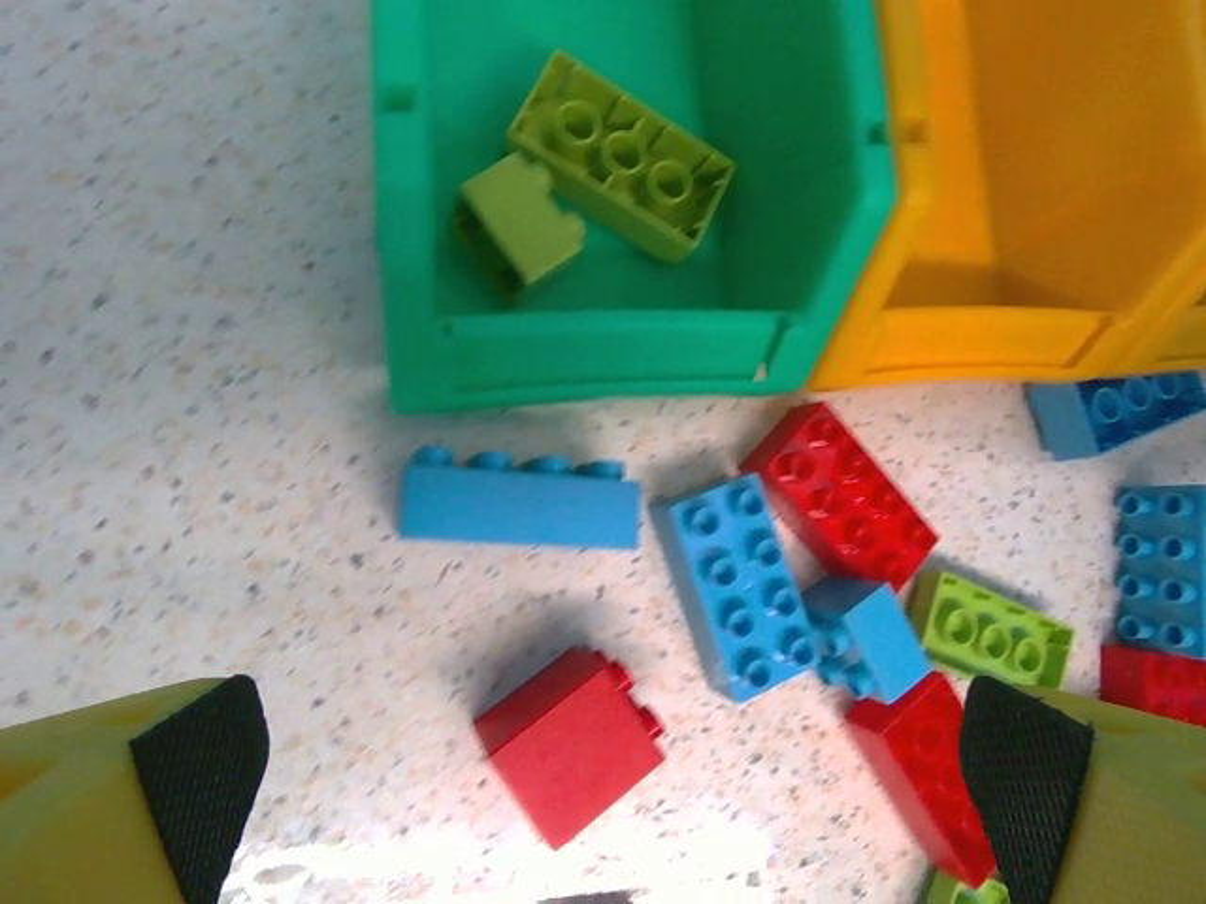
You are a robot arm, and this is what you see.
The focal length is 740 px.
The span of the red plate at (x=841, y=490) from edge to edge is 3.4 cm.
The span of the red plate at (x=841, y=490) along its longest direction is 6.6 cm.
The distance of the blue plate at (x=737, y=584) from the long blue brick at (x=519, y=503) is about 7.3 cm.
Relative to the camera, the small red brick at (x=568, y=744) sits at a depth of 19.1 cm.
